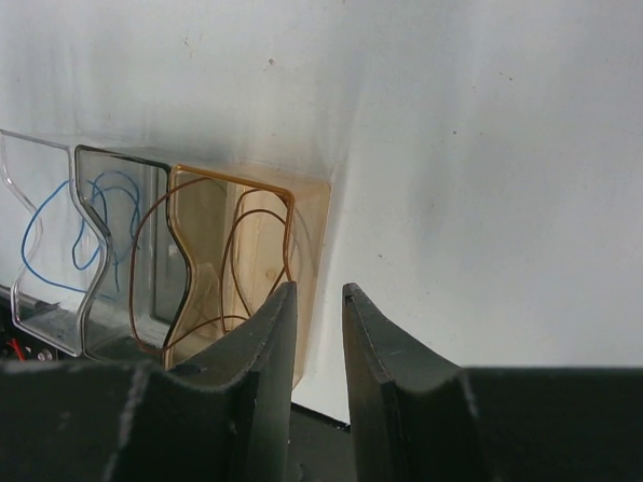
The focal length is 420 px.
Prompt: Please report the distance between the lens and the point at x=616, y=230. Use centimeters. Number only.
Response: 22.2

Prompt: What's the spatial distance between the point at x=374, y=107 and the point at x=9, y=169? Use centimeters. Number only.
Response: 36.8

Prompt: What distance separates the point at x=9, y=169 from the camera? Use centimeters. Number only.
Response: 40.5

